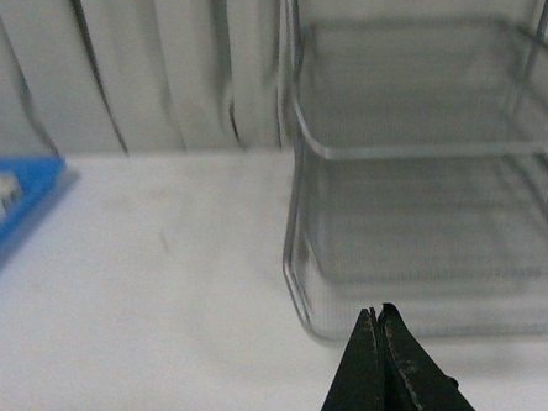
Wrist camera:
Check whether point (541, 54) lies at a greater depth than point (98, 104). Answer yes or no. No.
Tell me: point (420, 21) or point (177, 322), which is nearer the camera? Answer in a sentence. The nearer to the camera, of point (420, 21) and point (177, 322), is point (177, 322).
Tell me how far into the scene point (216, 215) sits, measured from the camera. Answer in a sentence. The picture puts point (216, 215) at a depth of 61.6cm.
